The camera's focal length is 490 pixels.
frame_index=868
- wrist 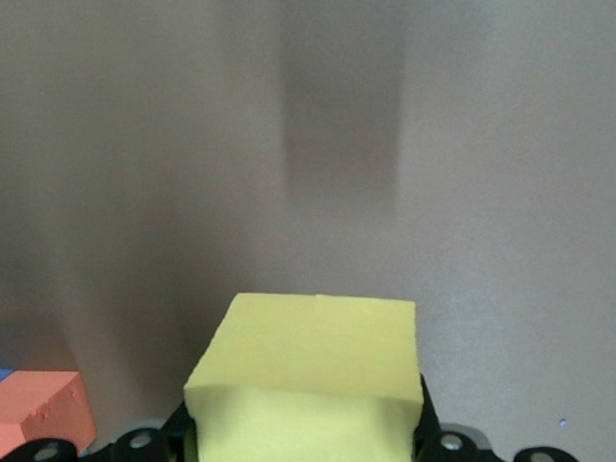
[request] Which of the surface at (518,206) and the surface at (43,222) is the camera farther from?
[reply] The surface at (43,222)
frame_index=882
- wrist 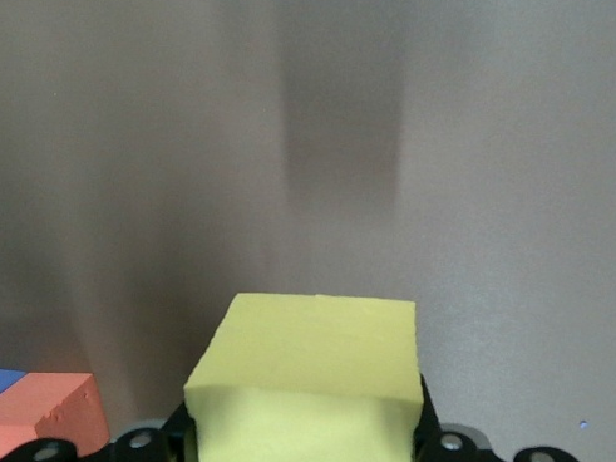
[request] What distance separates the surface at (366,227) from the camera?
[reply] 299 millimeters
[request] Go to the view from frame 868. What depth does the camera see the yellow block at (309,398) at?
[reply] 123 millimeters
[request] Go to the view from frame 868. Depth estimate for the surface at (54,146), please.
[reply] 336 millimeters
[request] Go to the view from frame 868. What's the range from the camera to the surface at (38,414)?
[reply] 348 millimeters
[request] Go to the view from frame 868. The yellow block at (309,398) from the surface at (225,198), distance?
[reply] 212 millimeters
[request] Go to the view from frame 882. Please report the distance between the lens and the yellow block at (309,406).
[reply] 123 millimeters
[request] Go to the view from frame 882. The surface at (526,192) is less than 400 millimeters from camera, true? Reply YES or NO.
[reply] YES
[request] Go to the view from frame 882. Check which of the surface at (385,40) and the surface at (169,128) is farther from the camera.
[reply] The surface at (169,128)
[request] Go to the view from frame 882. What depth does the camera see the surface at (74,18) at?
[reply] 309 millimeters
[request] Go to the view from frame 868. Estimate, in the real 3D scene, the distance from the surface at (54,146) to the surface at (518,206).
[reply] 301 millimeters
